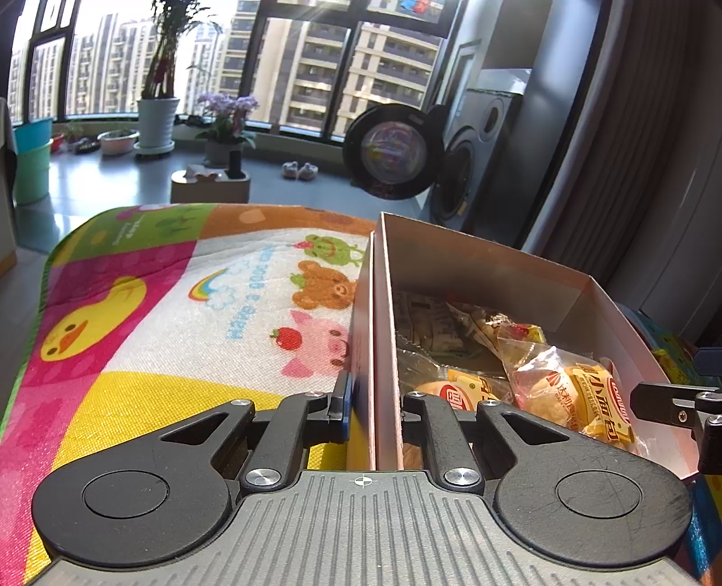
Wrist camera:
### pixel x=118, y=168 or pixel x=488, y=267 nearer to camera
Pixel x=488, y=267 is nearer the lens.

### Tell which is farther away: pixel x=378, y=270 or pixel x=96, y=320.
The more distant is pixel x=96, y=320.

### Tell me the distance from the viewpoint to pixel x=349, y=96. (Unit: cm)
Estimated at 212 cm.

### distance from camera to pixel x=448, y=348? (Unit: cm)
Depth: 20 cm.

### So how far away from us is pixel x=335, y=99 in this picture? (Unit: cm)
Approximately 211 cm.

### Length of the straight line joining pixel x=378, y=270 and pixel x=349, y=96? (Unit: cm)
Around 242 cm, point to point.

